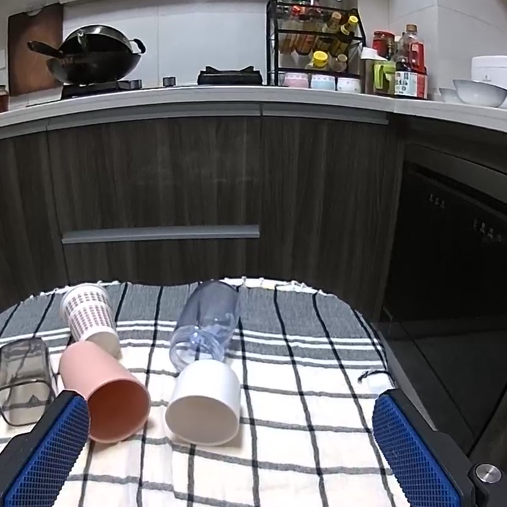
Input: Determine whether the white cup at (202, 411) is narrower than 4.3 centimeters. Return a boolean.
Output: false
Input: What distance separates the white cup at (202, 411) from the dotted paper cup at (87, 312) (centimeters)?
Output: 21.8
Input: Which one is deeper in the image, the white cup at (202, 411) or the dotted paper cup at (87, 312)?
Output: dotted paper cup
